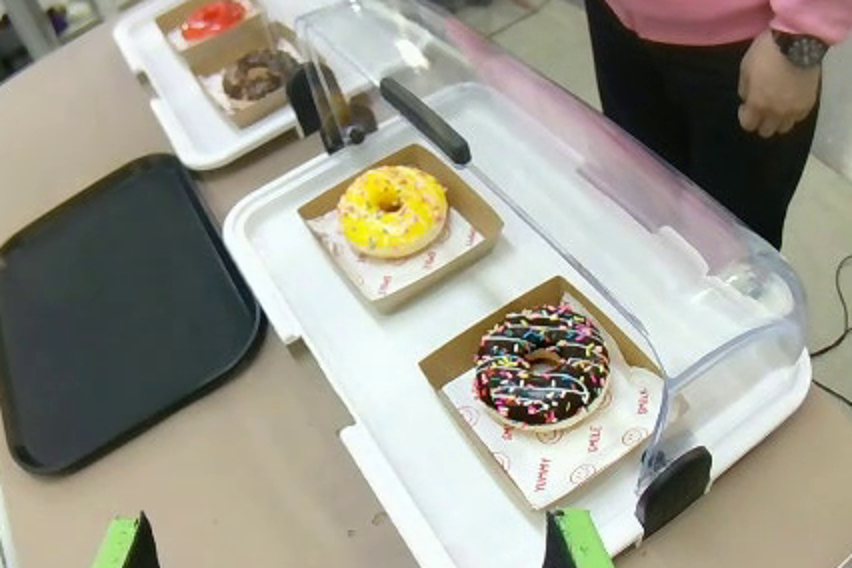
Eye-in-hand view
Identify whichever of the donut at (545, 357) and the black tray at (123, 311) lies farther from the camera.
Comparing how far the donut at (545, 357) and the black tray at (123, 311) are from the camera, the farther is the black tray.
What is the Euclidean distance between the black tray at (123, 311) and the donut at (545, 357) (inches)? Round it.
The distance from the black tray at (123, 311) to the donut at (545, 357) is 16 in.
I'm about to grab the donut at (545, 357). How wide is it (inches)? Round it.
For the donut at (545, 357), the width is 4 in.
